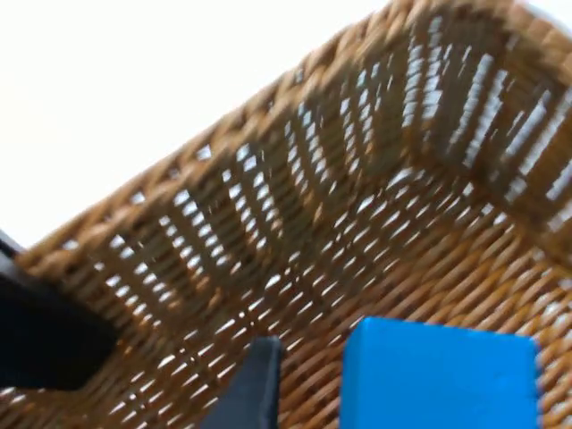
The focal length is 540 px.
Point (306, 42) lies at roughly 42.7 cm from the camera.
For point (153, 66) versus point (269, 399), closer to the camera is point (269, 399).
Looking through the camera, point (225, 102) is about 40.4 cm away.
